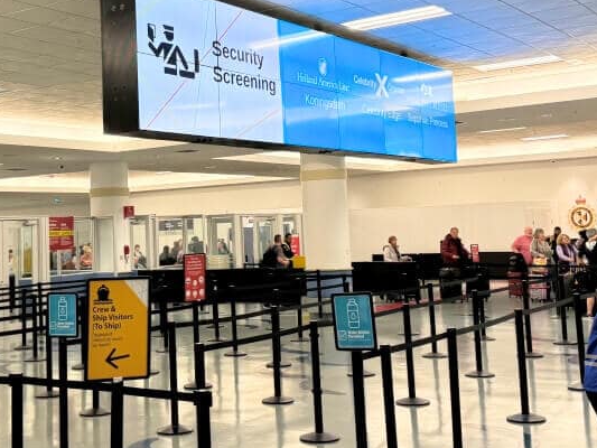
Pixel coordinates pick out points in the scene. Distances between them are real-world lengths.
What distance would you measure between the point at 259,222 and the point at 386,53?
16.1 m

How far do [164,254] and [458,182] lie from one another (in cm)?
1023

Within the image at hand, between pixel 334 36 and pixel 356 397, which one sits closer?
pixel 356 397

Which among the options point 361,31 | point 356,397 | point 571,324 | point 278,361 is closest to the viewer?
point 356,397

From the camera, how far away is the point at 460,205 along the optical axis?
28245 mm

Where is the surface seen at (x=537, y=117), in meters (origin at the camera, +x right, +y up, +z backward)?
(4.68, 2.14, -18.00)

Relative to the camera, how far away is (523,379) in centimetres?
839

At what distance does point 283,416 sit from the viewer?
9016 millimetres

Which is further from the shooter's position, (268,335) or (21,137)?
(21,137)

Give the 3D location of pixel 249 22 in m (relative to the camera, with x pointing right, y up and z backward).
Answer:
(-0.52, 2.13, -9.29)

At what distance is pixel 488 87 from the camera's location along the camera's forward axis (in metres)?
16.5

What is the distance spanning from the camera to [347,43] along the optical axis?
11.0m

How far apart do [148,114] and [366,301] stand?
2.49m

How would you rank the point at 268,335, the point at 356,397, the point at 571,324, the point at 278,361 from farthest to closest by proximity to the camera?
the point at 571,324 > the point at 278,361 > the point at 268,335 > the point at 356,397

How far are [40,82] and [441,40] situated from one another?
605 centimetres

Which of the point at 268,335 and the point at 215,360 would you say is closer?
the point at 268,335

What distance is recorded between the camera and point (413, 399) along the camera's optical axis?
9.34 m

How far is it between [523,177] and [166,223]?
11.7 m

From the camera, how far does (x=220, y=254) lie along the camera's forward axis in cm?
2712

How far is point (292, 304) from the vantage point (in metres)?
18.7

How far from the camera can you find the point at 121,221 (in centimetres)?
2177

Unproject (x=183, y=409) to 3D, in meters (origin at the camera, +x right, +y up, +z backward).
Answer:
(-1.19, -1.88, -9.25)

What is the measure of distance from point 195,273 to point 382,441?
6.02 meters
